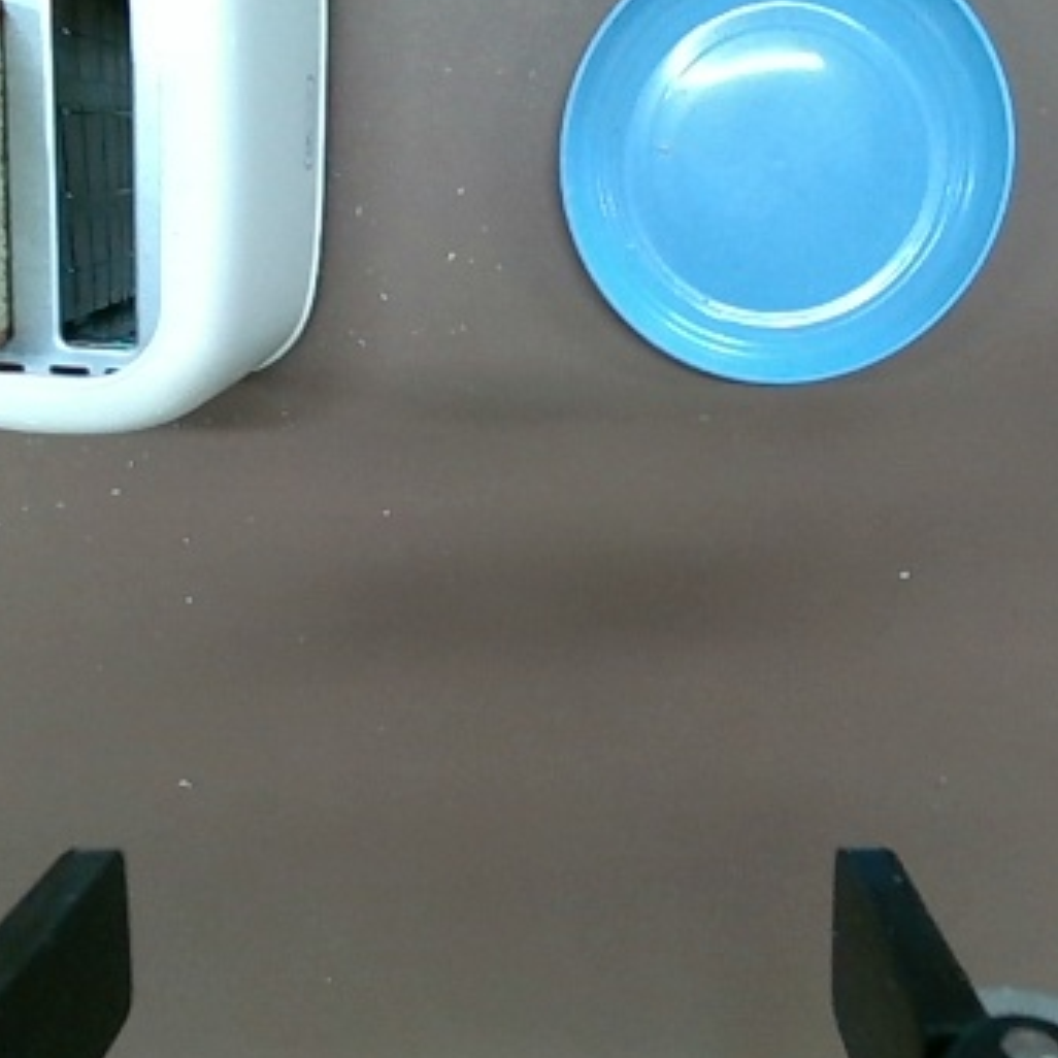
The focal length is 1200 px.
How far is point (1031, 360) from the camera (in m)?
0.567
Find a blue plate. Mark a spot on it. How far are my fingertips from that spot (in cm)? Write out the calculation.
Where the fingertips would meet: pixel (485, 875), depth: about 16.4 cm
Blue plate: pixel (787, 116), depth: about 53.3 cm
Forward = object depth - fingertip depth = 53.3 - 16.4 = 36.9 cm
Right of the fingertips: about 11.1 cm
Down from the fingertips: about -19.8 cm
Distance = sqrt(forward^2 + right^2 + down^2) = sqrt(36.9^2 + 11.1^2 + (-19.8)^2) = 43.3 cm
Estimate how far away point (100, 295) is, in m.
0.447
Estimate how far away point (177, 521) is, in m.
0.580
